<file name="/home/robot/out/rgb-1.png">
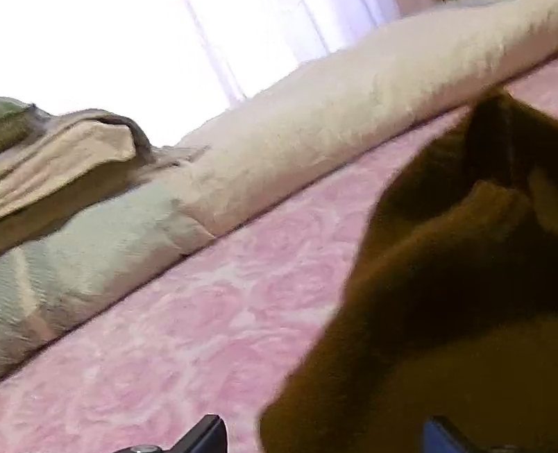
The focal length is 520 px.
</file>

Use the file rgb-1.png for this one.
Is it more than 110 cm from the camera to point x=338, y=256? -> No
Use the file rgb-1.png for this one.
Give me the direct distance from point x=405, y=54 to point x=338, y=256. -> 50.4 cm
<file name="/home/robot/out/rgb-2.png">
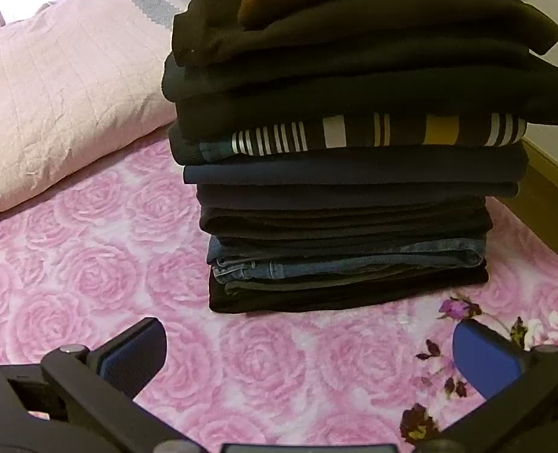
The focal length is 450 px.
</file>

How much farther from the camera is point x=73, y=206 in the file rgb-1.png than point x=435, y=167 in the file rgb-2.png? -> 34.1 cm
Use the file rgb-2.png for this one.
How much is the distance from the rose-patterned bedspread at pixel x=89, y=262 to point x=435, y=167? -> 47.0 cm
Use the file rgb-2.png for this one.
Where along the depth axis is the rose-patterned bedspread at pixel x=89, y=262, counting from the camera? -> 59.8 cm
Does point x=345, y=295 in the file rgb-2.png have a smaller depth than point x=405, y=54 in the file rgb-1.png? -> Yes
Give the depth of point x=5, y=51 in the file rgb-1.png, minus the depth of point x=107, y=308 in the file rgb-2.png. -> 87.2 cm
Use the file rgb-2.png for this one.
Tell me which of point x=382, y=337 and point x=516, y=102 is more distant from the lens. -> Point x=382, y=337
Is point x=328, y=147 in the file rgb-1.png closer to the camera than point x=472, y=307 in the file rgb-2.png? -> No
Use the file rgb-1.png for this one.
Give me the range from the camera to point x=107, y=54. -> 153.1 cm
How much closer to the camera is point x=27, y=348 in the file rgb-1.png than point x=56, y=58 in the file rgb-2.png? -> 19.7 cm
